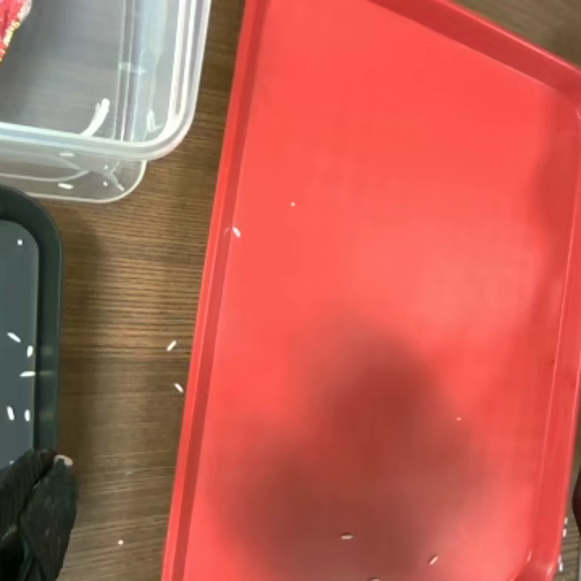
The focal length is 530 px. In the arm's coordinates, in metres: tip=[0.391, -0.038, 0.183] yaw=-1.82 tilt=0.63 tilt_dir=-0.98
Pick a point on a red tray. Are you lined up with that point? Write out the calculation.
Red tray: pixel (401, 259)
Spot straight below the gripper: (156, 353)
Error right in the picture ≈ 0.149 m
Error up in the picture ≈ 0.054 m
Picture right, in the arm's axes = (cos(yaw), sin(yaw)) = (cos(-1.82), sin(-1.82)) = (-0.247, -0.969)
Picture up, in the arm's axes = (-sin(yaw), cos(yaw)) = (0.969, -0.247)
Move = error right × picture right + error up × picture up = 0.149 × (-0.247, -0.969) + 0.054 × (0.969, -0.247) = (0.016, -0.158) m
New position = tip + move = (0.391, -0.038) + (0.016, -0.158) = (0.407, -0.196) m
Distance to move = √(0.016² + (-0.158)²) = 0.159 m
Lined up (within 0.02 m)? 0.159 ≥ 0.02, so no
